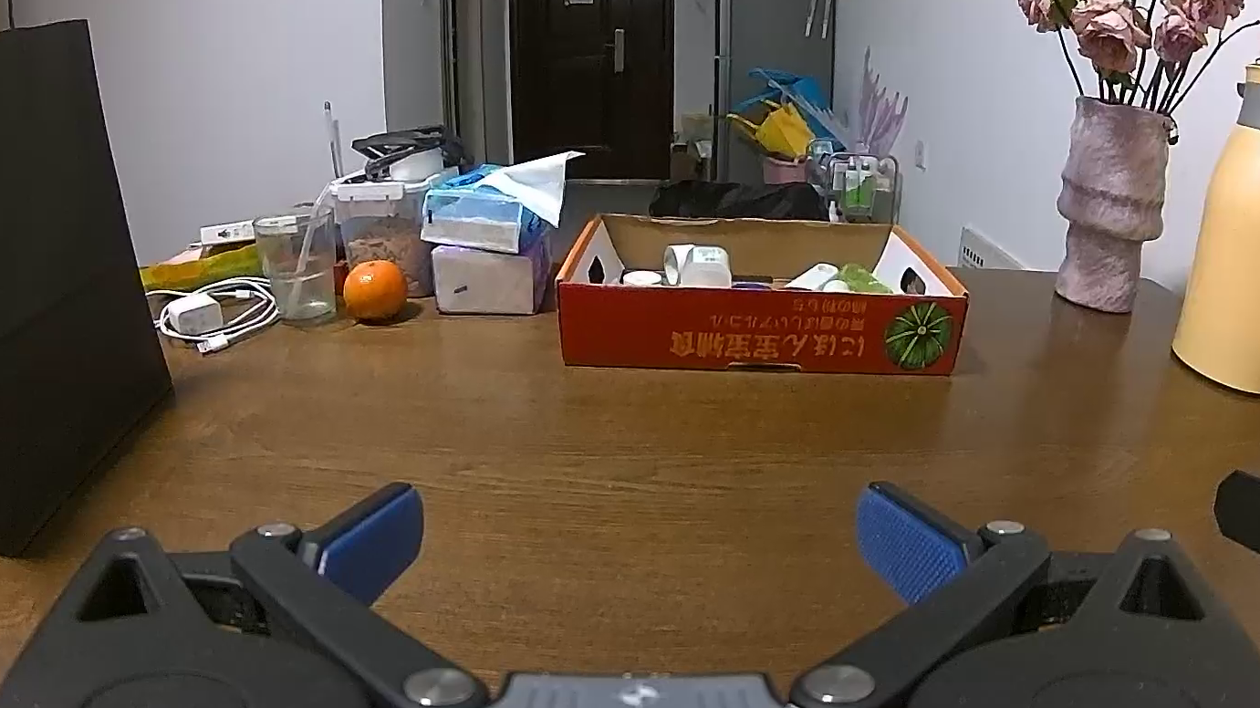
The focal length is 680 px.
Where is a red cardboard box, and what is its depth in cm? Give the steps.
Pixel: (611, 323)
Edges: (556, 289), (968, 302)
Size in the image = sqrt((968 - 556)^2 + (302 - 289)^2) = 412 px
True size ≈ 33.2 cm
Depth = focal length * true size / size in the image = 680 * 33.2 / 412 = 54.8 cm
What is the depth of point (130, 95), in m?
2.625
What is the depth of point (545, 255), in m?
0.700
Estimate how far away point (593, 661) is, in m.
0.282
